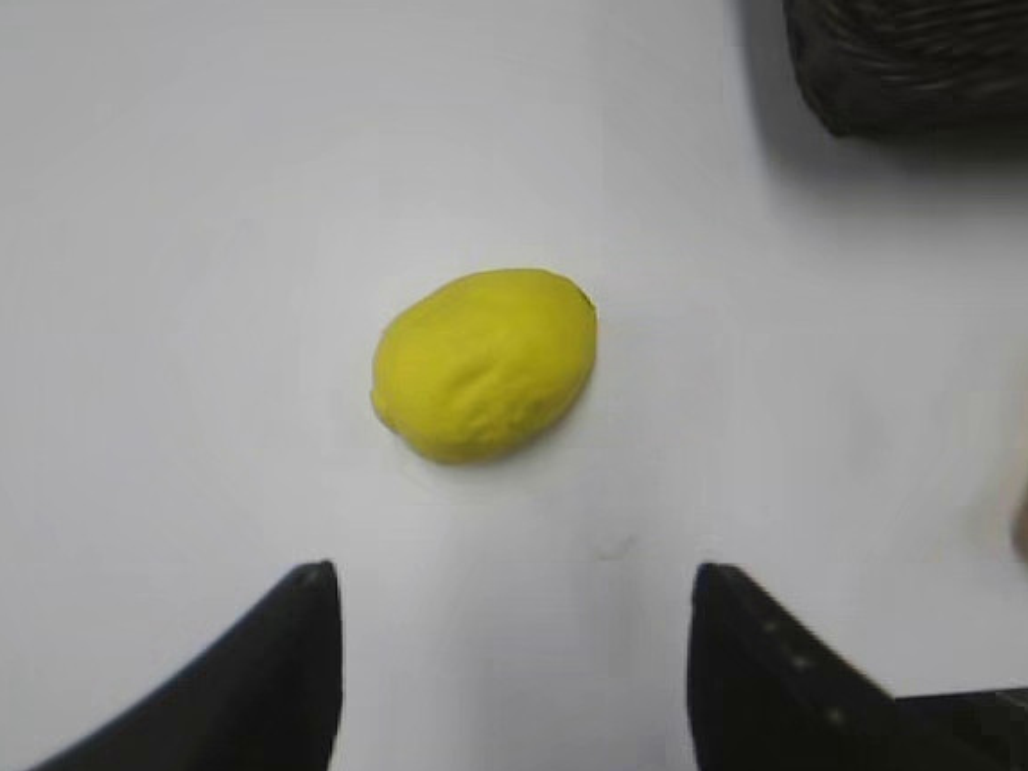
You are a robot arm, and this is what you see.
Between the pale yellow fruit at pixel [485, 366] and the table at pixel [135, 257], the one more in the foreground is the pale yellow fruit.
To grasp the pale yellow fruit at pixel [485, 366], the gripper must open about 85 mm.
